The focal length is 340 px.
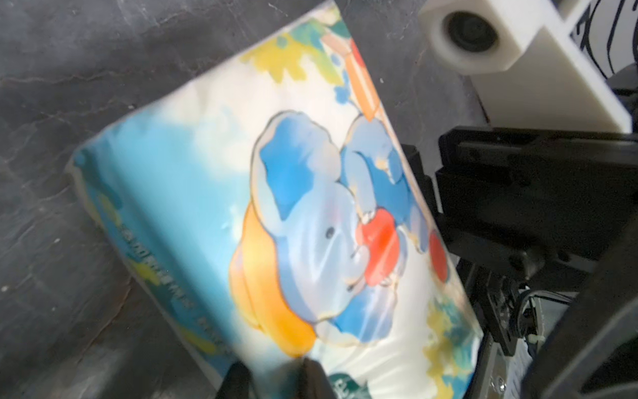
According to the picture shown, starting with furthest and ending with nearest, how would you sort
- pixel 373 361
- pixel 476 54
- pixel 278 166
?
1. pixel 476 54
2. pixel 373 361
3. pixel 278 166

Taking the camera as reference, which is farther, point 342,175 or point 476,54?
point 476,54

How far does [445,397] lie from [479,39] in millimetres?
119

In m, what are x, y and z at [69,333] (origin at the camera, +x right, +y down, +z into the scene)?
(-0.072, 0.036, 0.092)

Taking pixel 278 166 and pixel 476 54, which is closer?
pixel 278 166

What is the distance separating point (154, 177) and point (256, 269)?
3.1cm

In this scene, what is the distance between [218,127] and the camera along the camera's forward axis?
0.252 feet

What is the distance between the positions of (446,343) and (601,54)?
581mm

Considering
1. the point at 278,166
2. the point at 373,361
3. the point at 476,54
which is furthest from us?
the point at 476,54

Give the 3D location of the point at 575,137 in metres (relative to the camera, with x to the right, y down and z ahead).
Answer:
(0.103, -0.024, 0.154)

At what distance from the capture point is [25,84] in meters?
0.092

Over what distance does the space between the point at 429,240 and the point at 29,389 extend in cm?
13.2

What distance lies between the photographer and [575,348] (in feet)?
0.345

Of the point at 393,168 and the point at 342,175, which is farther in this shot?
the point at 393,168

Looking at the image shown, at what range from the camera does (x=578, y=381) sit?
0.107 metres

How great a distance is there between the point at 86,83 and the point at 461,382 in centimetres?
16.8

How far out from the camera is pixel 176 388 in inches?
4.48

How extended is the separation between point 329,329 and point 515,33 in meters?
0.107

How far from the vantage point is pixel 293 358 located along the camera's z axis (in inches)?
3.53

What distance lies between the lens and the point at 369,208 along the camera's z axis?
11.0cm

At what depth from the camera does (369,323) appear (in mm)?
108

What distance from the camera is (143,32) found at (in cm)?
12.4

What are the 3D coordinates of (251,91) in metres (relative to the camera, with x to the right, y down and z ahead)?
(-0.018, -0.026, 0.084)
